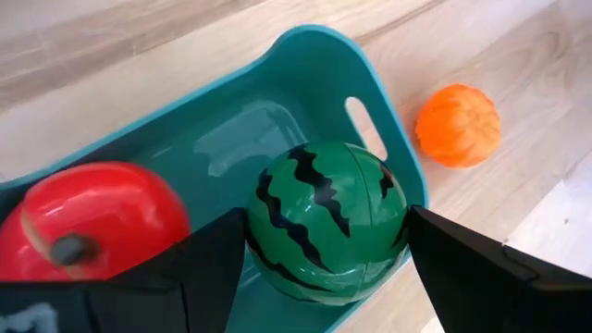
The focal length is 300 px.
Please determine the vector pointing from the gripper's fingertips to the striped round green toy watermelon, with components in cm along the camera axes (x right, y down, z forward).

(-0.2, -0.8, -2.2)

